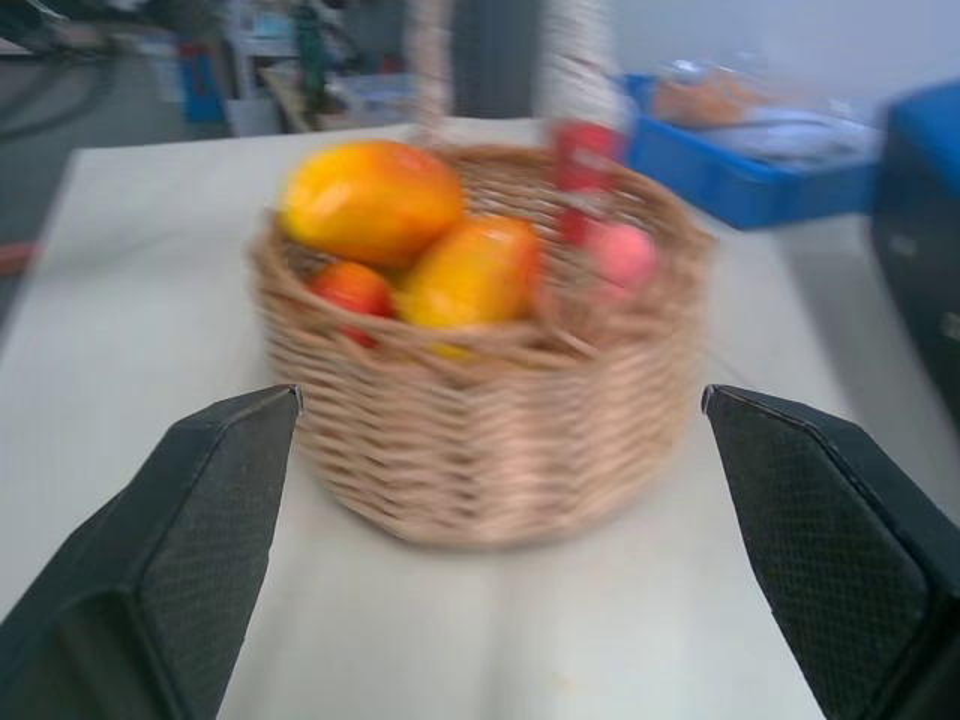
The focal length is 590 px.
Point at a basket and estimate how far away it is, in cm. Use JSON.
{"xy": [507, 441], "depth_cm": 19.1}
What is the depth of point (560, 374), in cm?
18.2
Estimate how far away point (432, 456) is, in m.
0.21
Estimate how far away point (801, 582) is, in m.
0.07
